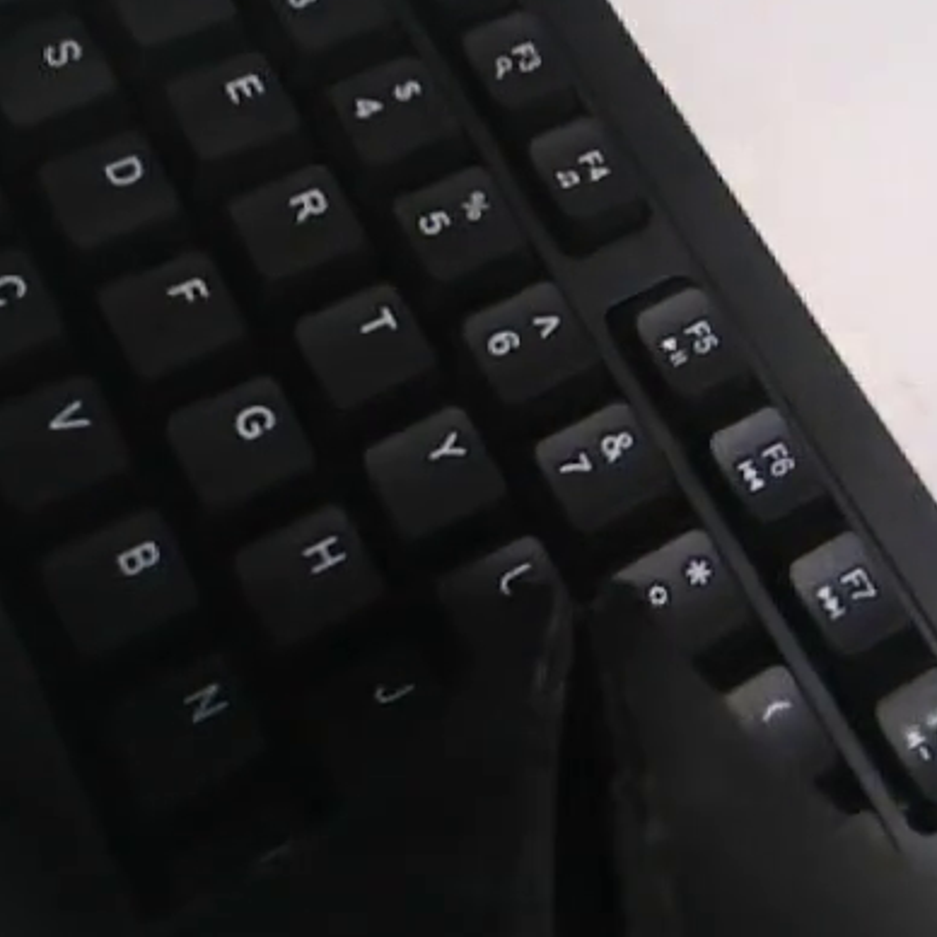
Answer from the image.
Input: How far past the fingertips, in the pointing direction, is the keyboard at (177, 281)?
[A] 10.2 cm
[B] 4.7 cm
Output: [B]
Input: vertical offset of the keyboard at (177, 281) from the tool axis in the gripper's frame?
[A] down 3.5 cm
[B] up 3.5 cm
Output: [B]
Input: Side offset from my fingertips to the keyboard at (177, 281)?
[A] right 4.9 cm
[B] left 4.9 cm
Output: [B]
